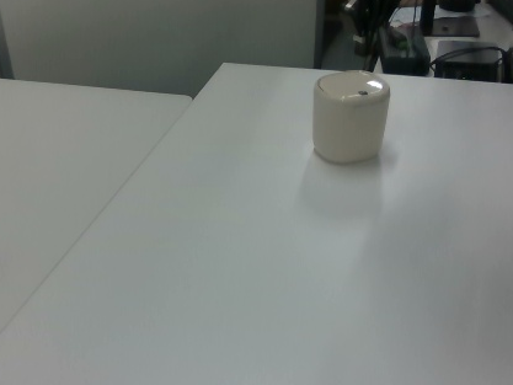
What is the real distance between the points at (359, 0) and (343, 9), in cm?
2.6
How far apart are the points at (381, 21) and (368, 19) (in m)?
0.042
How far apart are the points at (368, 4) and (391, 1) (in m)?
0.067
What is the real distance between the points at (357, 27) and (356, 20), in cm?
1.5
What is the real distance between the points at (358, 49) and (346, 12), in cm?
8.9
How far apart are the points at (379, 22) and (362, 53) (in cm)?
5.2
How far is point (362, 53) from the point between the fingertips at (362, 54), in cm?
1.3
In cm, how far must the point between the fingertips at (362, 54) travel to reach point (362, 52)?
1.5
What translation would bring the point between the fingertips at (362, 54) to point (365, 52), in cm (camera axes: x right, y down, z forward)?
0.2, 0.0, -1.5
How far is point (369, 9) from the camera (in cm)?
113.5
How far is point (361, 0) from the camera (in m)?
1.114
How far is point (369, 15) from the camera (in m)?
1.141
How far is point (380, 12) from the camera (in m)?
1.151
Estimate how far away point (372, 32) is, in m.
1.180
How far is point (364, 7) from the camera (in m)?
1.128
